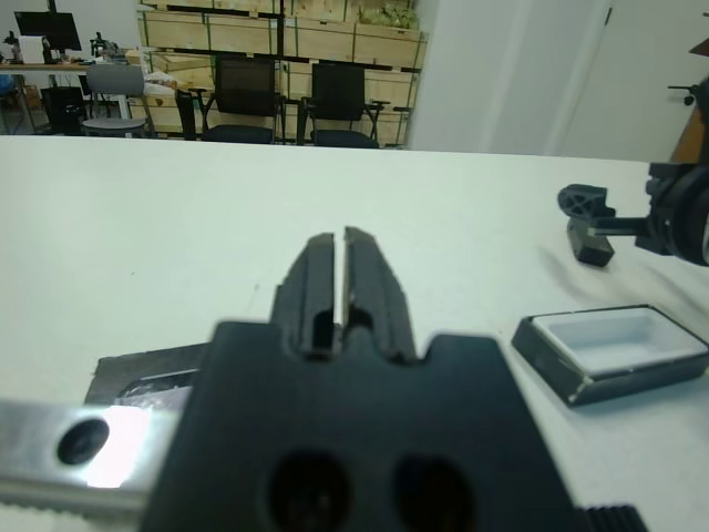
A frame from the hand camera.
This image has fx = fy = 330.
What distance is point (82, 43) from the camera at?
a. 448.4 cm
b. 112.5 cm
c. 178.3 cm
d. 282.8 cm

d. 282.8 cm

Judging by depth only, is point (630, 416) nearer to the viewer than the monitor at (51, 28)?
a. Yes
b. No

a. Yes

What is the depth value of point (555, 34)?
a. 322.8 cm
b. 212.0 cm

b. 212.0 cm

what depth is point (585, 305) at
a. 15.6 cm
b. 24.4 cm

b. 24.4 cm

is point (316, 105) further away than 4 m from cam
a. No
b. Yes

a. No

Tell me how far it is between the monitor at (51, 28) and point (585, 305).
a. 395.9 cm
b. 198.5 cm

a. 395.9 cm

